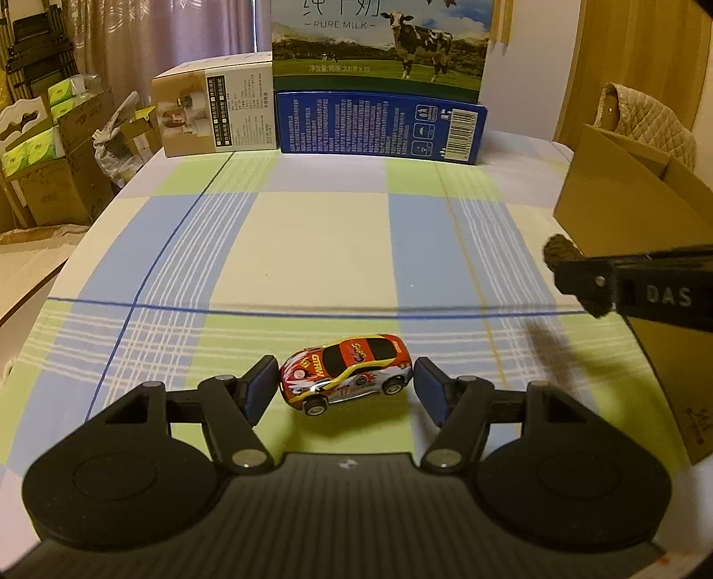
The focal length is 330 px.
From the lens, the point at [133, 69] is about 106.4 cm away.
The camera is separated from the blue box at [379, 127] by 40.3 cm.
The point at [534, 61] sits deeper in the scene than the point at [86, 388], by 40.8 cm.
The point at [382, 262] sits 28.3 cm from the camera.
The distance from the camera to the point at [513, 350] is 22.1 cm.
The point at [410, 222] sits 32.6 cm from the camera.
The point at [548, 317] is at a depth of 24.3 cm.
